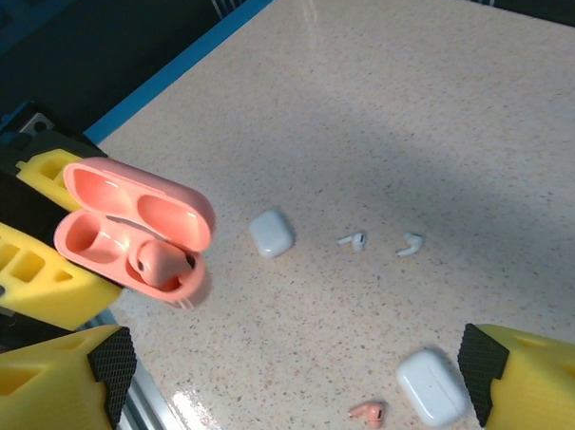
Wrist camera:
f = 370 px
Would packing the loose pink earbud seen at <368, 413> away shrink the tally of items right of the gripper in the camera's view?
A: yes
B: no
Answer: A
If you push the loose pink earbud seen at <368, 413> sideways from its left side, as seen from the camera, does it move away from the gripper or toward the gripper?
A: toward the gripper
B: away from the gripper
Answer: B
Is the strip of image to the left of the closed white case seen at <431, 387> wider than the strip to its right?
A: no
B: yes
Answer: B
